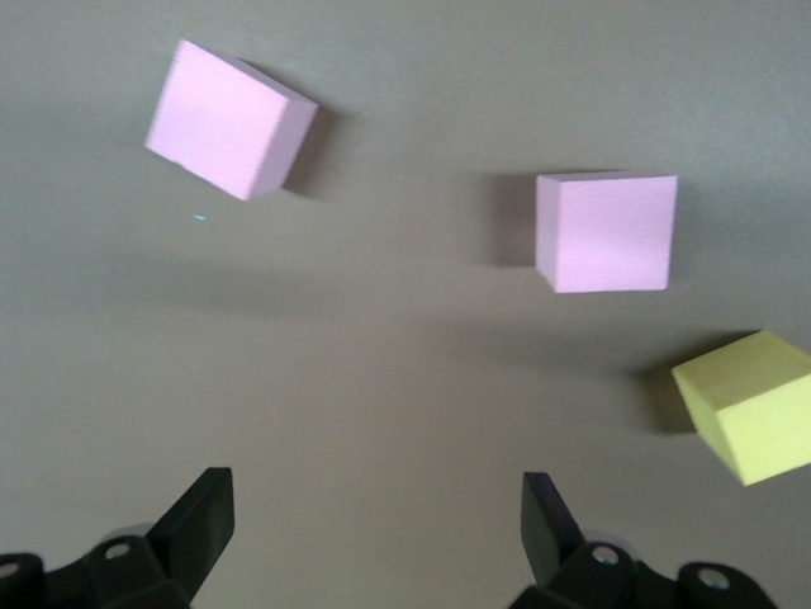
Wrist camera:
When listing objects in order starting from the image's left edge, does the yellow matte cube near (748, 390) come after or before the gripper?
after
Counting pixel columns from the left edge, does the yellow matte cube near (748, 390) sit in a higher-numbered column than the pink block near (226, 121)?
yes
Tearing strips off a print of this image starting at its top, which of the yellow matte cube near (748, 390) or the pink block near (226, 121) is torn away first?
the pink block
